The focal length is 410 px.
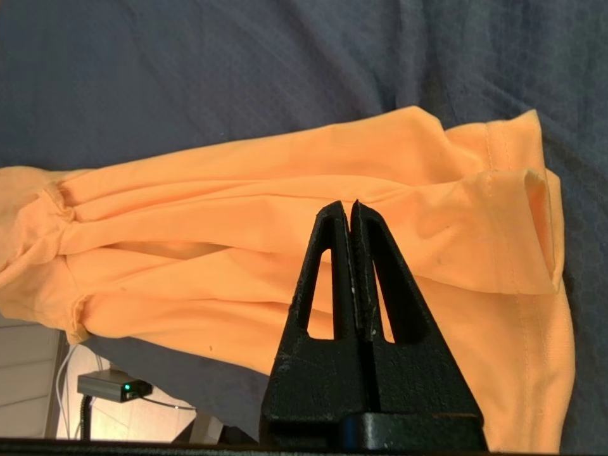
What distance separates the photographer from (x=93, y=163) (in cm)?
43.5

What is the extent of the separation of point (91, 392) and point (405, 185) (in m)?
1.516

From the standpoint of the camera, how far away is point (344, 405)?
0.072 m

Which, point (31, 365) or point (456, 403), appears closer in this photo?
point (456, 403)

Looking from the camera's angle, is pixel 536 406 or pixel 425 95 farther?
pixel 425 95

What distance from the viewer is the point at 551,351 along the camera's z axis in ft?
0.614

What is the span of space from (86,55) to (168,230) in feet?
0.950

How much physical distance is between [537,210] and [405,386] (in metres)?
0.135

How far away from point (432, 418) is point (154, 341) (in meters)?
0.324

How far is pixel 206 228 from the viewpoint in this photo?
30.4cm

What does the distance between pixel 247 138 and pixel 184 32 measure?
0.152 metres

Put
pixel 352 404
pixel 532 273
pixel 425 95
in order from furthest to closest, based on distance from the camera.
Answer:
pixel 425 95 → pixel 532 273 → pixel 352 404

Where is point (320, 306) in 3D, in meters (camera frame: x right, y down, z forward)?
(0.009, 0.045, 0.236)

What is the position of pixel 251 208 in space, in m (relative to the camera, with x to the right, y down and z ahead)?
(-0.035, -0.013, 0.273)

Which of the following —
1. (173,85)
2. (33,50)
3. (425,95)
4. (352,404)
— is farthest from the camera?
(33,50)

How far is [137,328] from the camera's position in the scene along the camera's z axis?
1.149ft

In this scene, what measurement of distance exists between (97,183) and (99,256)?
0.072 meters

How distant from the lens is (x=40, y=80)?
0.522 meters

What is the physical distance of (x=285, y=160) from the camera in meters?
0.287

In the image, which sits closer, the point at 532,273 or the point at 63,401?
the point at 532,273

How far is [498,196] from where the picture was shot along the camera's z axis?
17.2cm

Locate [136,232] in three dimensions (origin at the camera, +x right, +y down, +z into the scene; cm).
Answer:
(-14.3, 0.4, 35.0)

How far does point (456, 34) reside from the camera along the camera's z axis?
24.9 centimetres
